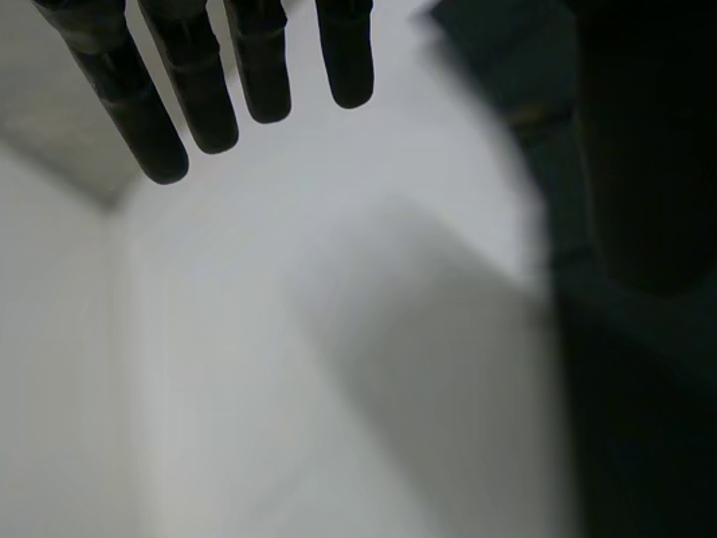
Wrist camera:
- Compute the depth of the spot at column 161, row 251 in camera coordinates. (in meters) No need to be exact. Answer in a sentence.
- Measured from the camera, the spot at column 161, row 251 is 0.54 meters away.
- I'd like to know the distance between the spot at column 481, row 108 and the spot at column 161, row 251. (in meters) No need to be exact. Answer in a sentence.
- The segment joining the spot at column 481, row 108 and the spot at column 161, row 251 has a length of 0.35 meters.
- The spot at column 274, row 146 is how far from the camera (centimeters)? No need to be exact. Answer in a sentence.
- The camera sees the spot at column 274, row 146 at a depth of 50 centimeters.
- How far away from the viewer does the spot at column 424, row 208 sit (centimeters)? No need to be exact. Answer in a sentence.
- From where the picture was taken, the spot at column 424, row 208 is about 35 centimeters away.
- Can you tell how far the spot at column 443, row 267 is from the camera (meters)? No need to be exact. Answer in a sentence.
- The spot at column 443, row 267 is at a depth of 0.32 meters.
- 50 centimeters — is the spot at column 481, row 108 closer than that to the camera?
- yes
